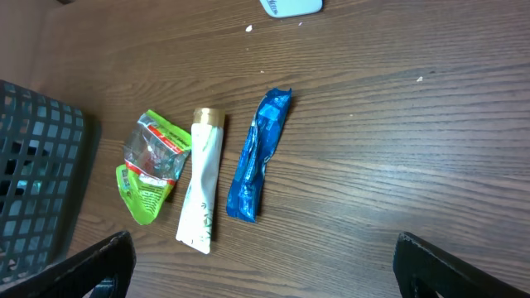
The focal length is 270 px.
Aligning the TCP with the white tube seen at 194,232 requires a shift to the left.
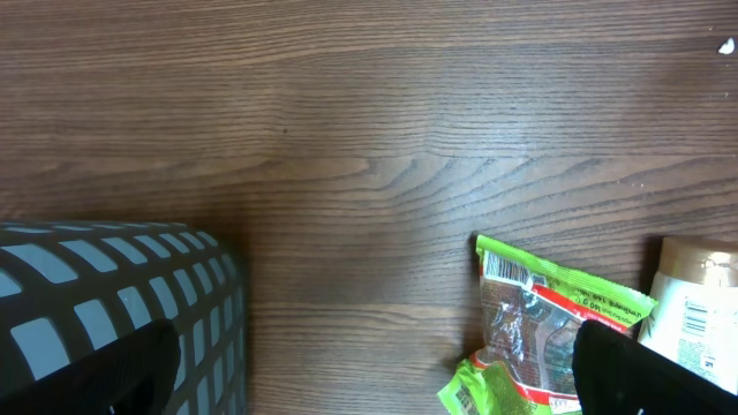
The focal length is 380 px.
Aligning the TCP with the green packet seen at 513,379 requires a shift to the right.
